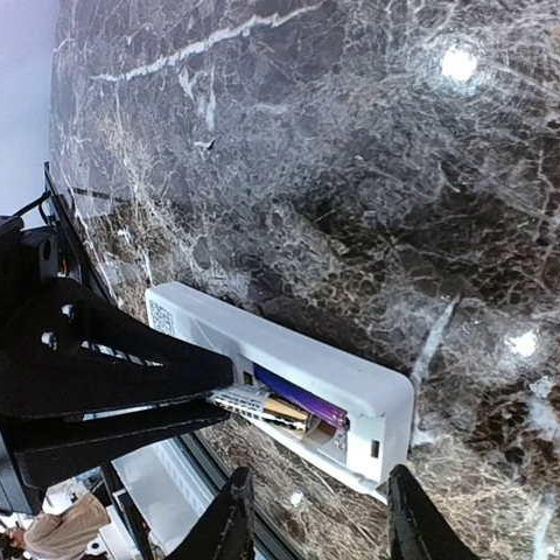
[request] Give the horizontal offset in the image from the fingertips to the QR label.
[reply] Left 3.1in.
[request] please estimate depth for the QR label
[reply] 7.2in.
